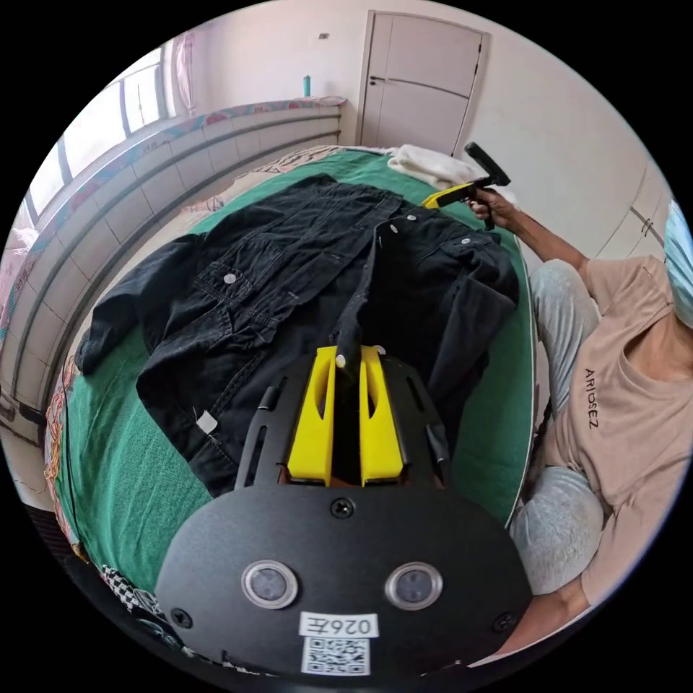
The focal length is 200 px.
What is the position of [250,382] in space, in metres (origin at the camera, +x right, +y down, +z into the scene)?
(-0.116, 0.036, 0.223)

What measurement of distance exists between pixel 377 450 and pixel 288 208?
49.6cm

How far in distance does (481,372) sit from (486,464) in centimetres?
12.2

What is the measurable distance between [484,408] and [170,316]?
0.473 meters

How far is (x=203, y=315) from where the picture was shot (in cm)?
24.7

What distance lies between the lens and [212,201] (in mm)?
451

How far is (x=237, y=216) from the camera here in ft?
1.085

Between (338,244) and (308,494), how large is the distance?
0.366 m

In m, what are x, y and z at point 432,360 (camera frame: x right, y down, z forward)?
(0.108, 0.011, 0.246)

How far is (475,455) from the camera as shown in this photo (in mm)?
202

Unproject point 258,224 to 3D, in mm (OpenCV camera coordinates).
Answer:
(-188, -265, 346)

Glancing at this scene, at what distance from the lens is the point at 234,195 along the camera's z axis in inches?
18.10

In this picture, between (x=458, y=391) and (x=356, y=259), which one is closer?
(x=458, y=391)

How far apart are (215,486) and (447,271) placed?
0.461m

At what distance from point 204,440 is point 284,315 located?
187mm

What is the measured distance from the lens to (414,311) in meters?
0.282

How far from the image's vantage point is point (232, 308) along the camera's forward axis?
0.860 ft

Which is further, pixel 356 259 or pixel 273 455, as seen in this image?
pixel 356 259

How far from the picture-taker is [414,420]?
3.09 inches

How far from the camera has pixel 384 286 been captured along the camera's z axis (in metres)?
0.294

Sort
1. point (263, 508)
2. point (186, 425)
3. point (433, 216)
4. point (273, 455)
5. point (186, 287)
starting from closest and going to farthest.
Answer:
point (263, 508) → point (273, 455) → point (186, 425) → point (186, 287) → point (433, 216)

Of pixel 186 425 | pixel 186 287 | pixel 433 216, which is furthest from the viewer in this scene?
pixel 433 216

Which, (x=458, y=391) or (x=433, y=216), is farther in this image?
(x=433, y=216)
